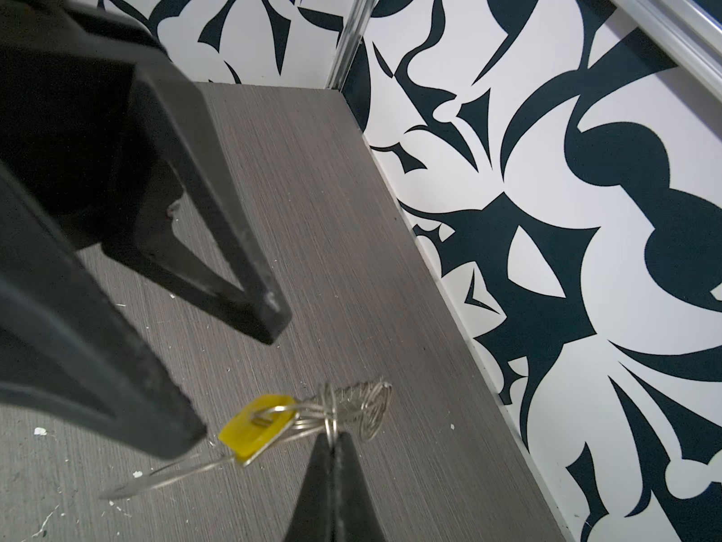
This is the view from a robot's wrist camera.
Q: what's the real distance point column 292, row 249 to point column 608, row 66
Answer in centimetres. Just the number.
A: 46.1
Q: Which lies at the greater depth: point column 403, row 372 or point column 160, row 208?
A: point column 403, row 372
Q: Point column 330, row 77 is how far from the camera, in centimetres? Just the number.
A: 77.2
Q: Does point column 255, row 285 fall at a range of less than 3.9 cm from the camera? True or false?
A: false
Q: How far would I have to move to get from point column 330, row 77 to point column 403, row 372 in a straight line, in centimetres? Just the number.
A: 69.1
